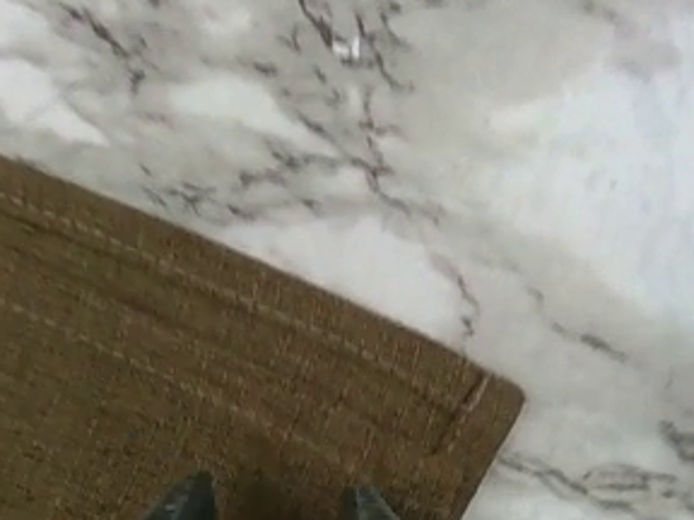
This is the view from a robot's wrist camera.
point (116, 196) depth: 17.2 centimetres
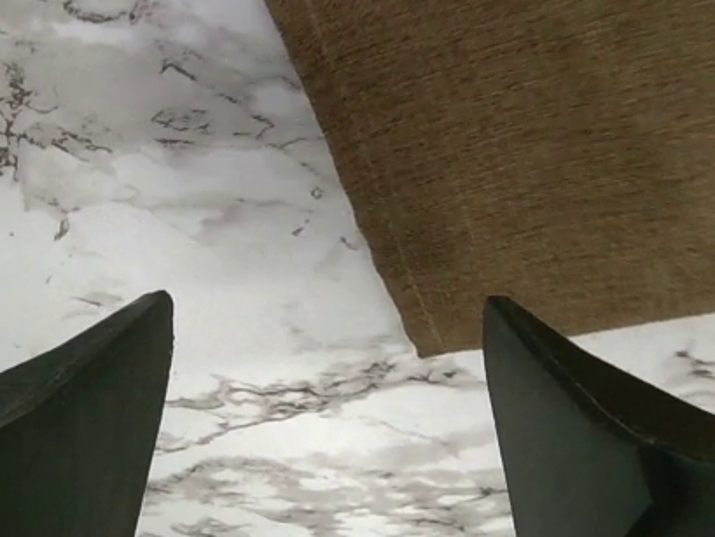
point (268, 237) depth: 18.2 centimetres
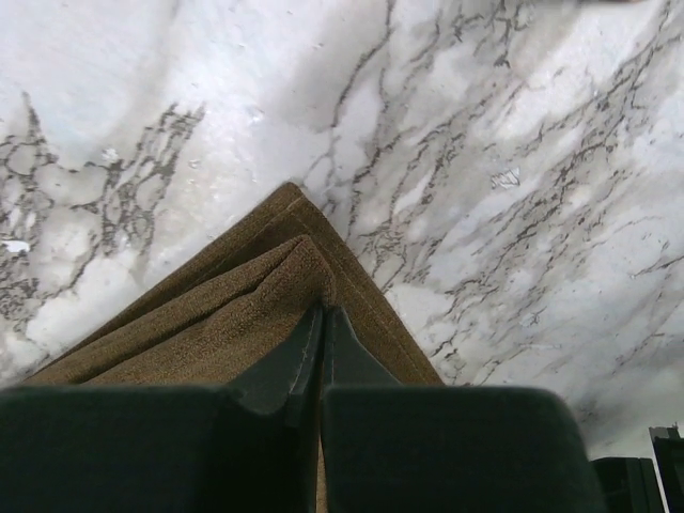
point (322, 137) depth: 15.2 centimetres
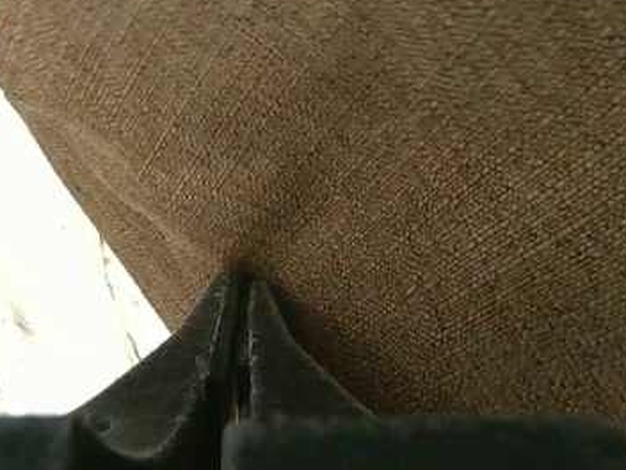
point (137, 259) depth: 17.4 centimetres
